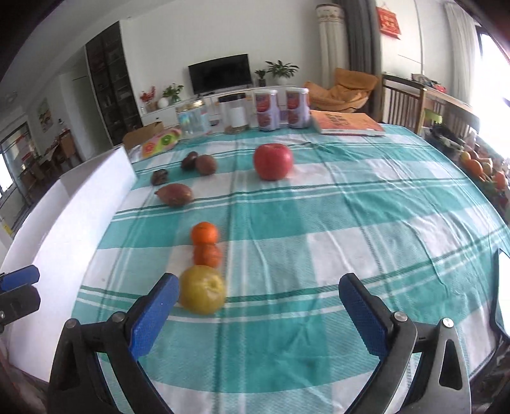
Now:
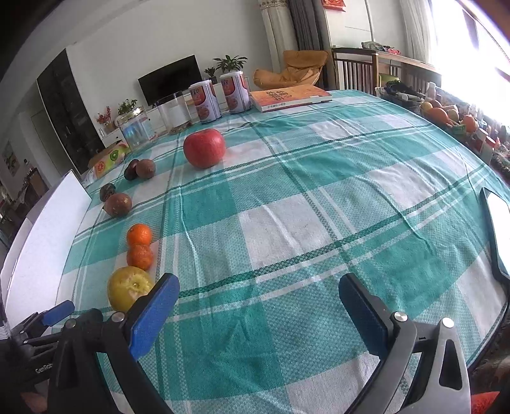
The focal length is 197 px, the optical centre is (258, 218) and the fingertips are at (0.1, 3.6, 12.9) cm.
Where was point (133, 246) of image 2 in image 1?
[202, 244]
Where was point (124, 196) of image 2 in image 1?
[187, 189]
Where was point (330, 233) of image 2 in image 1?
[378, 266]
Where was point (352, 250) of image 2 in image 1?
[393, 284]
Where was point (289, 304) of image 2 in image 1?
[343, 319]
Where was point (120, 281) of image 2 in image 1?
[198, 280]
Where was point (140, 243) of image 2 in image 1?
[210, 242]
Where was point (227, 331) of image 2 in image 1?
[291, 335]
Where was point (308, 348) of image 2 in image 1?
[353, 355]
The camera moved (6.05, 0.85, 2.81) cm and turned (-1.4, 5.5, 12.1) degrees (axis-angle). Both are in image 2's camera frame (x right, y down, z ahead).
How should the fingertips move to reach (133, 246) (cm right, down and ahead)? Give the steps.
In image 1: (202, 244)
Lens distortion: too large to triangulate
Depth ≈ 17.9 cm
Right of the camera ≈ -13.4 cm
Down from the camera ≈ 2.9 cm
From the fingertips = (right, down, depth) − fingertips = (-13.4, 2.9, 17.9) − (0.1, 3.6, 12.9) = (-13.5, -0.7, 5.0) cm
Between the fingers? no
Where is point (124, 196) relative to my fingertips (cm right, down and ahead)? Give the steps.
In image 1: (187, 189)
Lens distortion: too large to triangulate
Depth ≈ 25.1 cm
Right of the camera ≈ -20.6 cm
Down from the camera ≈ -3.4 cm
From the fingertips = (right, down, depth) − fingertips = (-20.6, -3.4, 25.1) − (0.1, 3.6, 12.9) = (-20.7, -7.0, 12.2) cm
Between the fingers? no
